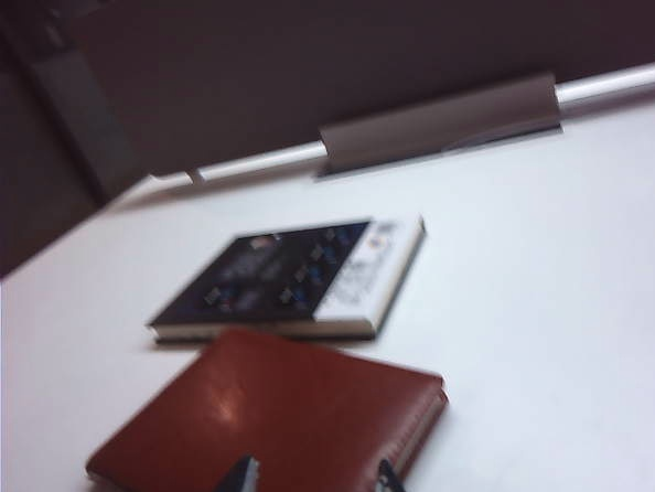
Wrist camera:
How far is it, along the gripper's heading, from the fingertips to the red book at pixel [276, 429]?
0.156m
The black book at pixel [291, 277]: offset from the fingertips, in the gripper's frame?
left 0.064m, down 0.184m and forward 0.343m
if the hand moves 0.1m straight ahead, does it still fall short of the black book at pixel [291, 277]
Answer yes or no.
yes
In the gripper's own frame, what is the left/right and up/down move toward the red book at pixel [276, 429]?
left 0.048m and down 0.178m
